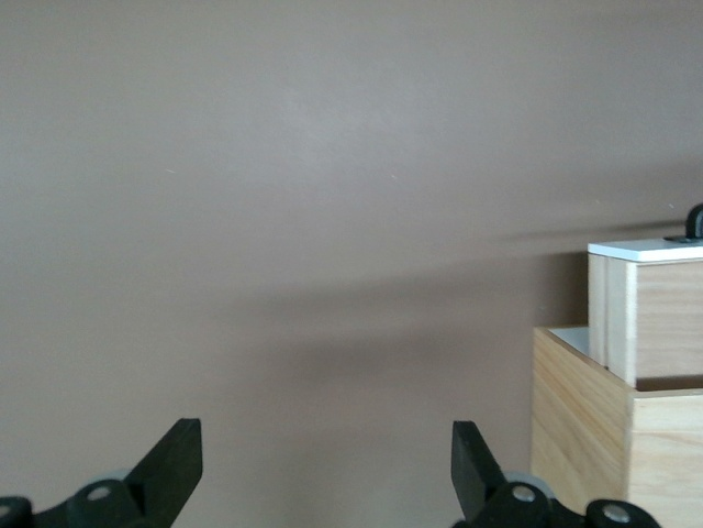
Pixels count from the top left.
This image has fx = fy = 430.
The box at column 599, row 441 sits 40.5cm from the camera.
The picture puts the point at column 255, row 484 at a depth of 60.5cm.
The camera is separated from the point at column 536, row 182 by 52.8cm.
